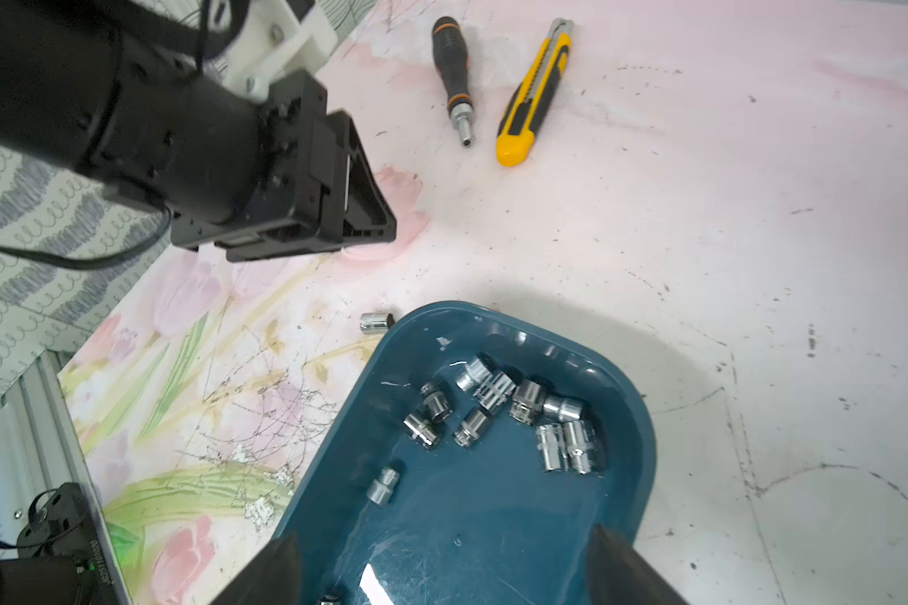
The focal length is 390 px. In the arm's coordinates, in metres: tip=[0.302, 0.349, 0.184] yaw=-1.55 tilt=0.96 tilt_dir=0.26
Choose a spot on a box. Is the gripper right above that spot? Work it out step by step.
Box: pixel (489, 566)
Where the gripper would land: (525, 547)
Gap right in the image ~ -0.022 m
Gap up in the image ~ -0.010 m
Image right, in the arm's axes = (cos(yaw), sin(yaw)) = (cos(-1.55), sin(-1.55)) = (0.021, -1.000)
Image up, in the arm's axes = (-sin(yaw), cos(yaw)) = (1.000, 0.021)
Move = gap right * image right + gap up * image up = -0.022 * (0.021, -1.000) + (-0.010) * (1.000, 0.021) = (-0.010, 0.022) m
New position = tip + move = (0.302, 0.349) + (-0.010, 0.022) = (0.292, 0.371) m
Distance to move = sqrt((-0.010)**2 + 0.022**2) = 0.024 m
Lined up (within 0.02 m)? 0.024 >= 0.02, so no
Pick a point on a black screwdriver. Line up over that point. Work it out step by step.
Black screwdriver: pixel (451, 80)
Where the gripper would land: (525, 547)
Gap right in the image ~ -0.033 m
Gap up in the image ~ 0.384 m
Image right, in the arm's axes = (cos(yaw), sin(yaw)) = (cos(-1.55), sin(-1.55)) = (0.021, -1.000)
Image up, in the arm's axes = (-sin(yaw), cos(yaw)) = (1.000, 0.021)
Move = gap right * image right + gap up * image up = -0.033 * (0.021, -1.000) + 0.384 * (1.000, 0.021) = (0.383, 0.041) m
New position = tip + move = (0.302, 0.349) + (0.383, 0.041) = (0.685, 0.390) m
Distance to move = sqrt(0.383**2 + 0.041**2) = 0.385 m
Lined up before the move (within 0.02 m)? 0.385 >= 0.02, so no
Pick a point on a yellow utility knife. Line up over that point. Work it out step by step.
Yellow utility knife: pixel (534, 91)
Where the gripper would land: (525, 547)
Gap right in the image ~ 0.043 m
Gap up in the image ~ 0.345 m
Image right, in the arm's axes = (cos(yaw), sin(yaw)) = (cos(-1.55), sin(-1.55)) = (0.021, -1.000)
Image up, in the arm's axes = (-sin(yaw), cos(yaw)) = (1.000, 0.021)
Move = gap right * image right + gap up * image up = 0.043 * (0.021, -1.000) + 0.345 * (1.000, 0.021) = (0.346, -0.036) m
New position = tip + move = (0.302, 0.349) + (0.346, -0.036) = (0.648, 0.313) m
Distance to move = sqrt(0.346**2 + (-0.036)**2) = 0.348 m
Lined up before the move (within 0.02 m)? 0.348 >= 0.02, so no
